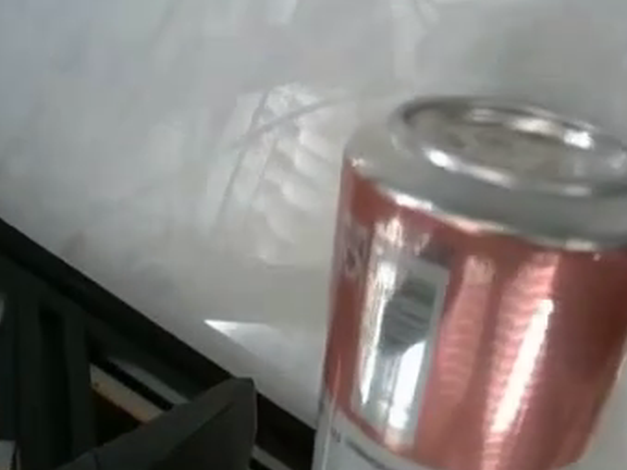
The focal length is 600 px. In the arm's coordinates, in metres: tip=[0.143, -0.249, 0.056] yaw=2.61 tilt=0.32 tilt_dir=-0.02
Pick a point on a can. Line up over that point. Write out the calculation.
Can: pixel (502, 235)
Spot straight below the gripper: (448, 392)
Offset right in the picture ≈ 0.006 m
Offset up in the picture ≈ 0.030 m
Picture right, in the arm's axes = (cos(yaw), sin(yaw)) = (cos(2.61), sin(2.61)) = (-0.862, 0.507)
Picture up, in the arm's axes = (-sin(yaw), cos(yaw)) = (-0.507, -0.862)
Move = offset right × picture right + offset up × picture up = 0.006 × (-0.862, 0.507) + 0.030 × (-0.507, -0.862) = (-0.020, -0.023) m
Goal = tip + move = (0.143, -0.249) + (-0.020, -0.023) = (0.123, -0.272) m
Length of the move = √((-0.020)² + (-0.023)²) = 0.030 m
Lined up before the move (within 0.02 m)? 0.030 ≥ 0.02, so no
